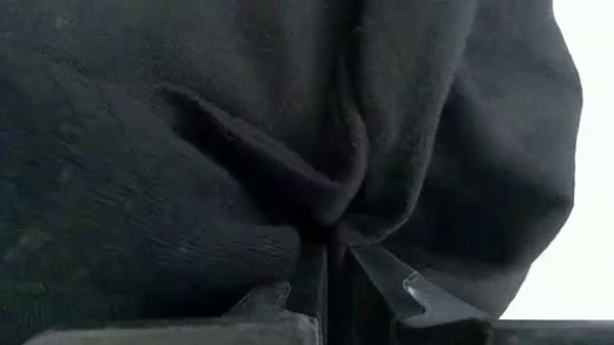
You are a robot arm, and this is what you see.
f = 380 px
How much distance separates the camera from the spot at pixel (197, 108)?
around 9.2 centimeters
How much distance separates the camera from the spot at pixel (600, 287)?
around 17.7 centimeters
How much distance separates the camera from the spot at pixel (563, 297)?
around 17.4 centimeters
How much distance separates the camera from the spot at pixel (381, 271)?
around 7.4 centimeters
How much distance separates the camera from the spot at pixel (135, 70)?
around 8.8 centimeters
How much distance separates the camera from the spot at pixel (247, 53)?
around 9.8 centimeters
